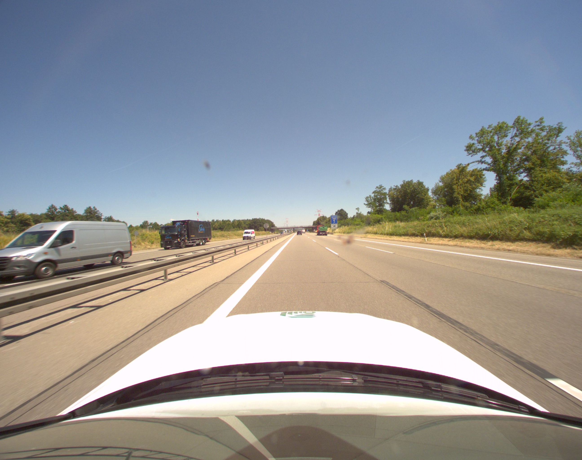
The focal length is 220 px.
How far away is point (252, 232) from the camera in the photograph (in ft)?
186

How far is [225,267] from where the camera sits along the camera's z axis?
960 centimetres

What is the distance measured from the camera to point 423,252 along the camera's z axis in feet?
48.0

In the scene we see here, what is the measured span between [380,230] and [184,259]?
41.2 metres

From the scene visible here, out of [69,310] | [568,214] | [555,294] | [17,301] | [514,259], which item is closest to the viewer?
[17,301]

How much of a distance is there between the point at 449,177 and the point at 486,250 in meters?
47.5

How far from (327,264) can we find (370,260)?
2451 millimetres

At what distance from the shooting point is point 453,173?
5123 cm

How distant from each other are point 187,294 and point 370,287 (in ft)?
15.2

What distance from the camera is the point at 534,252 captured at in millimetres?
12752

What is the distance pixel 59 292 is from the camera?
368cm

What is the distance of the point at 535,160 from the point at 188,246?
182 ft

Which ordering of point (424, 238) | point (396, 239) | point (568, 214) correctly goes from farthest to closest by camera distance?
point (396, 239), point (424, 238), point (568, 214)

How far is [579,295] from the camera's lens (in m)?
4.77

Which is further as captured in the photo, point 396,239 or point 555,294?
point 396,239

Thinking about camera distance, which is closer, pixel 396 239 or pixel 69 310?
pixel 69 310

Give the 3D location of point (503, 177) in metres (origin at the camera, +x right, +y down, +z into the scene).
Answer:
(32.95, -8.01, 34.35)

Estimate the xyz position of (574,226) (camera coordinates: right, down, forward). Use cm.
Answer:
(1606, -13, 1253)

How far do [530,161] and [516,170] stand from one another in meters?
3.08

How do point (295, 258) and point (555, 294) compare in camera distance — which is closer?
point (555, 294)

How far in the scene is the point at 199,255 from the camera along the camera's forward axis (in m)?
8.99

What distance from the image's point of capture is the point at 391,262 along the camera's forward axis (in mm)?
10126

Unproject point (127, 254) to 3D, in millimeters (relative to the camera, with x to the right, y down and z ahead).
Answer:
(-10746, 1617, 13939)
